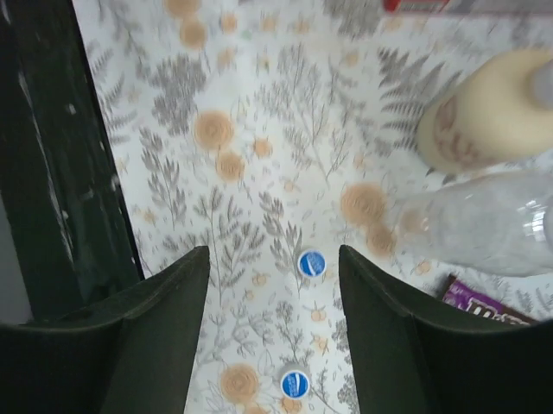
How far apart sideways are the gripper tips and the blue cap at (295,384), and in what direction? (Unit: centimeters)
Right 1.9 centimeters.
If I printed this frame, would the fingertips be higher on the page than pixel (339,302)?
Yes.
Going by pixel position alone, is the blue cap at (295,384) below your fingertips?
Yes.
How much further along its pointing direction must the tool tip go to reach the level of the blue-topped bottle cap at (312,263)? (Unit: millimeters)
92 millimeters.
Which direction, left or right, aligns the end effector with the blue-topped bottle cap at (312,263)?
Right.
